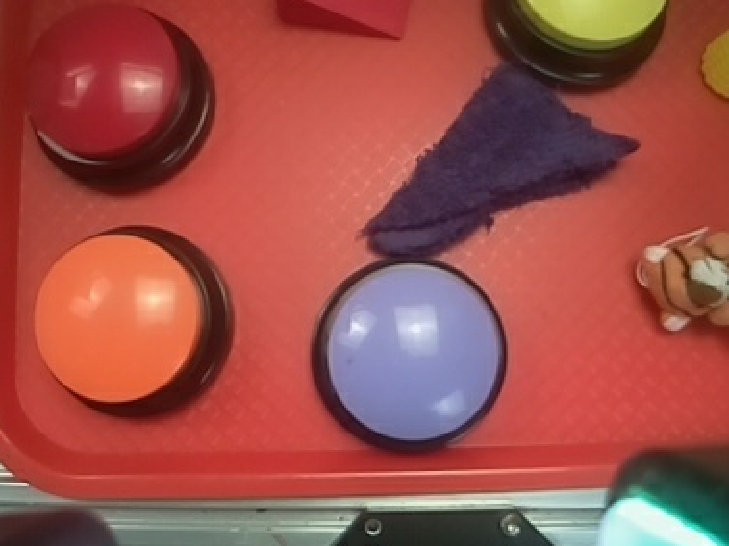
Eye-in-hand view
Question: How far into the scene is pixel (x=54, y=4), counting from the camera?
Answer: approximately 319 millimetres

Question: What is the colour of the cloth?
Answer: Dark purple-blue

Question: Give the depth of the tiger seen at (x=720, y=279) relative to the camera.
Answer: approximately 260 millimetres

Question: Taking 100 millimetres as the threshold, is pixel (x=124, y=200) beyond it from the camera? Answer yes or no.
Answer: yes

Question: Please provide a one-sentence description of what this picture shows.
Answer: The picture shows a tray seen from above, holding round dome-topped buttons with black bases, a crumpled cloth and a small plush animal, with parts of a gripper visible along the lower edge.

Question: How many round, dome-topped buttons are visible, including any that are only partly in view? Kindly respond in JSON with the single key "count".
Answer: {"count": 4}

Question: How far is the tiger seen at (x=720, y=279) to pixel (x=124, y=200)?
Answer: approximately 270 millimetres

